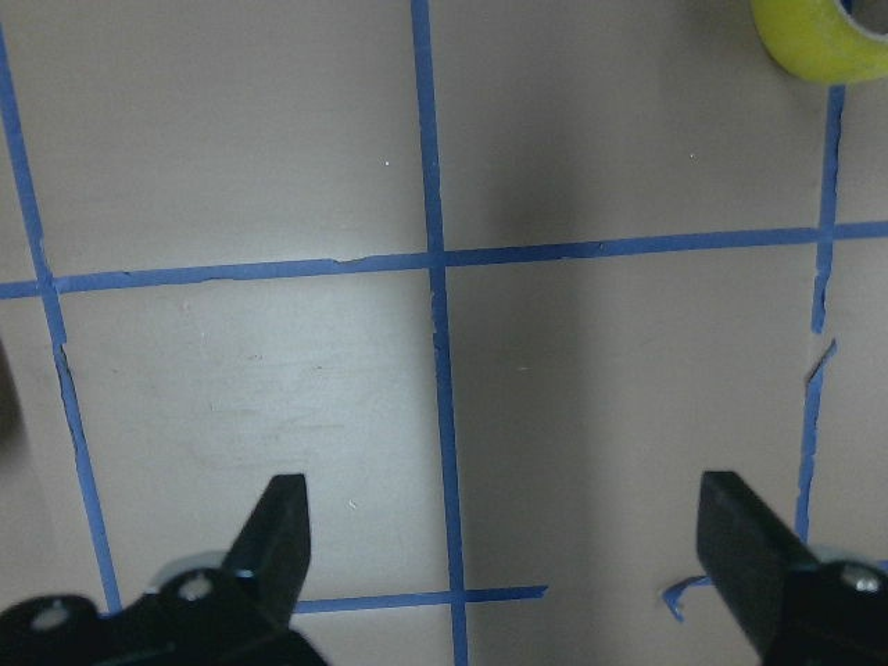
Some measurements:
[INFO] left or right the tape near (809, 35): right
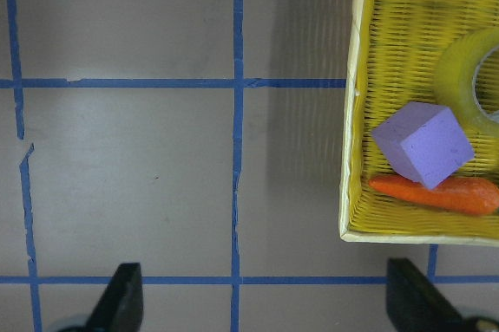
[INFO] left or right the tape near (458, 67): right
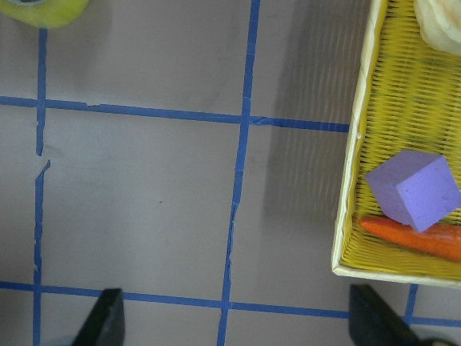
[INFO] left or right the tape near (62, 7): left
